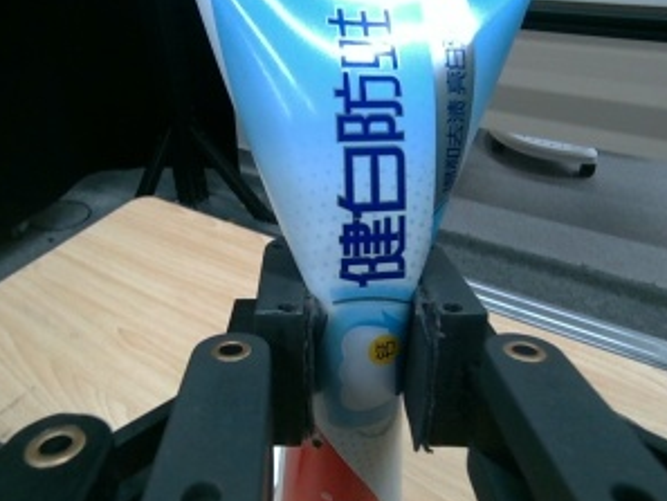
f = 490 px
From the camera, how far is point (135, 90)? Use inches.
The depth is 63.6 inches.
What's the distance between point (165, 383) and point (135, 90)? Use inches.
Straight line: 58.8 inches.
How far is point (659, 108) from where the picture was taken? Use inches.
The camera is 47.0 inches from point (659, 108).
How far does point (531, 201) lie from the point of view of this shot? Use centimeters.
169.0 centimeters from the camera.
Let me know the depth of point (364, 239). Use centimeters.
It's 7.8 centimeters away.
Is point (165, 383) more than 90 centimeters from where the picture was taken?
no
